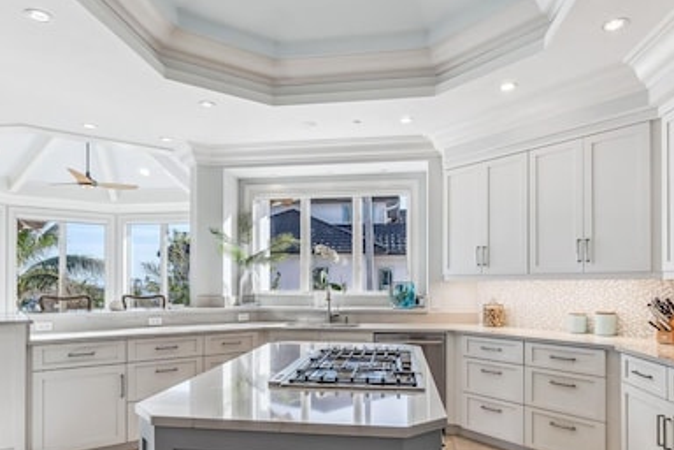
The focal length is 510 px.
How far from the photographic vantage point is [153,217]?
8.71 meters

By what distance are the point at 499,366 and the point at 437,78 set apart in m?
2.19

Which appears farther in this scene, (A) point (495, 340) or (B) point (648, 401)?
(A) point (495, 340)

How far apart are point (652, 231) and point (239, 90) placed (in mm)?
2942

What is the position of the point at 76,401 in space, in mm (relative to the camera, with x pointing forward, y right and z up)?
(3513, -1882, -1275)

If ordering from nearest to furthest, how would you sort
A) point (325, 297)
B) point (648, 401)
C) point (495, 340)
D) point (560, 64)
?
point (648, 401)
point (560, 64)
point (495, 340)
point (325, 297)

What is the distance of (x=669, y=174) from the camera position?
3232 mm

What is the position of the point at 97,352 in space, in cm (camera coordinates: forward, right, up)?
(365, -178, -95)

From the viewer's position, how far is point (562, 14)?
2789 millimetres

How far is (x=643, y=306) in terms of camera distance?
12.1ft

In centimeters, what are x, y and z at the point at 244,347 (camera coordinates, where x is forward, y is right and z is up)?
(442, -82, -109)

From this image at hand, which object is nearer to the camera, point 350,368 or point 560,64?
point 350,368

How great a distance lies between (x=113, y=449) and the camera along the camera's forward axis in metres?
3.68

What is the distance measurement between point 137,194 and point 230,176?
3.95m

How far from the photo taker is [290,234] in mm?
5676

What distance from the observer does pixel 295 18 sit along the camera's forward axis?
343cm

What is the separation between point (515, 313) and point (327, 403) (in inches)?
134

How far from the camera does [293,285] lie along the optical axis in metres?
5.62

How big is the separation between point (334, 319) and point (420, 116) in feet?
6.61

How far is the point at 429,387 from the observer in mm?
1766

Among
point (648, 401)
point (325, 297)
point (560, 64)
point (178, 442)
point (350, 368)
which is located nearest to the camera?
point (178, 442)

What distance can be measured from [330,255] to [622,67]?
304 cm
